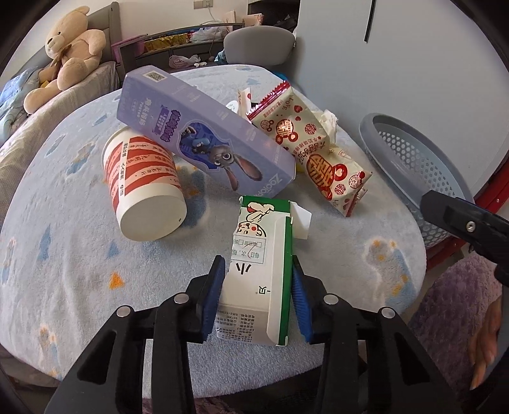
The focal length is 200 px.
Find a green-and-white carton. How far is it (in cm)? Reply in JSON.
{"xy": [259, 271], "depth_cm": 10.7}
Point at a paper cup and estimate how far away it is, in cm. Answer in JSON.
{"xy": [143, 185], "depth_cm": 10.8}
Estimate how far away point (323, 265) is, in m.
0.14
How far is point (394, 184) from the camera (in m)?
0.19
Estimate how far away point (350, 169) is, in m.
0.15
